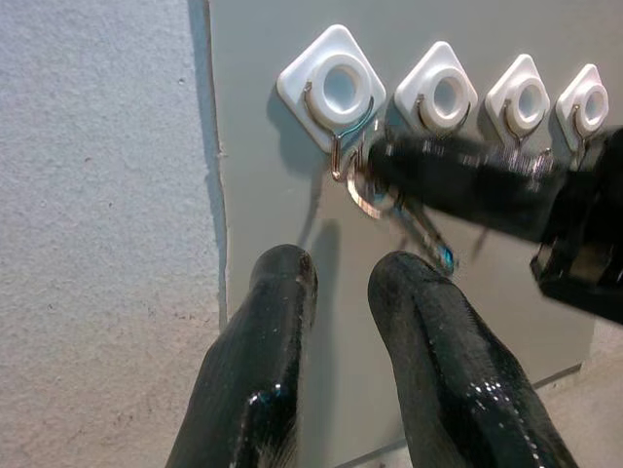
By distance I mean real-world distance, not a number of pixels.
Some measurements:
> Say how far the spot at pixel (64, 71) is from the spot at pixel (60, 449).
Around 0.149 meters.
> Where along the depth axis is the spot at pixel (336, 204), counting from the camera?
Roughly 0.189 meters.
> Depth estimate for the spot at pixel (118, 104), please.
0.147 meters, roughly.
